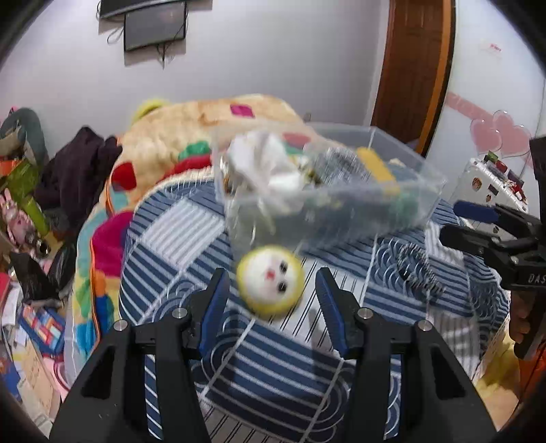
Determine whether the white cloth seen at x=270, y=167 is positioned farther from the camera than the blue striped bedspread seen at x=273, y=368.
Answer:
Yes
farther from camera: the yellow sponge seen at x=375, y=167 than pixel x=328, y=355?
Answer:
Yes
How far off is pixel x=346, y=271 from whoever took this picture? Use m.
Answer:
Around 0.178 m
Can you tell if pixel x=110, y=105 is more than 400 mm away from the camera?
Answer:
Yes
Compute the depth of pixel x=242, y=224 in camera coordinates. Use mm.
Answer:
Around 144 mm
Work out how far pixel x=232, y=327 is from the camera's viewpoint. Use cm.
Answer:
Around 13.7 cm
